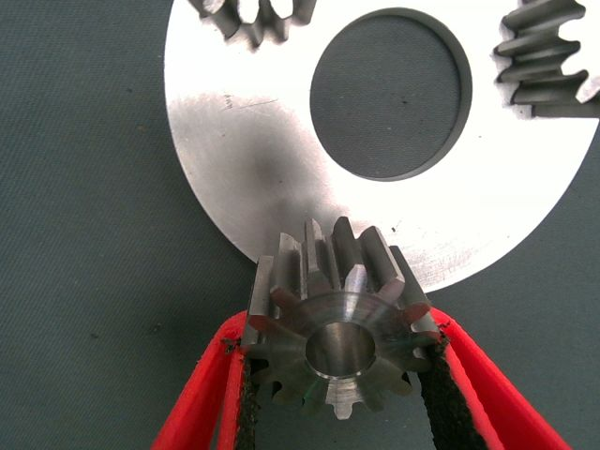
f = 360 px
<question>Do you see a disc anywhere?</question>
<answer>yep</answer>
